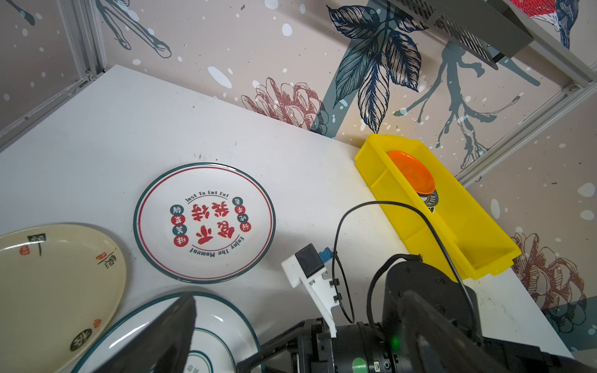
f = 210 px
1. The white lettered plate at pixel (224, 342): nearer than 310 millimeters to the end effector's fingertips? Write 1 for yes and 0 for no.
1
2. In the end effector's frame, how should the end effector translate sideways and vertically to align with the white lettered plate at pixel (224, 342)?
left 83 millimeters, down 181 millimeters
